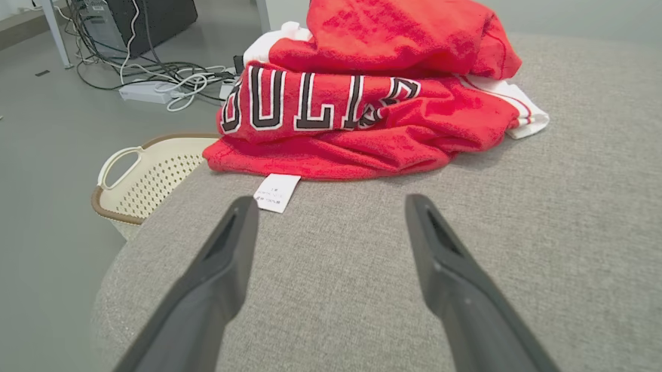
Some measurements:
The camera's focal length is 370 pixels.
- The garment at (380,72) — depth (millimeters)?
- The depth is 261 millimeters.
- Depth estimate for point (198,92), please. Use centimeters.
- Its depth is about 128.6 centimeters.
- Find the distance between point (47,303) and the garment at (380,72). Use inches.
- Approximately 32.9 inches.
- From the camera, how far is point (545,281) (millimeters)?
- Maybe 178 millimeters.
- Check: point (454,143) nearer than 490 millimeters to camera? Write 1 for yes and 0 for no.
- 1
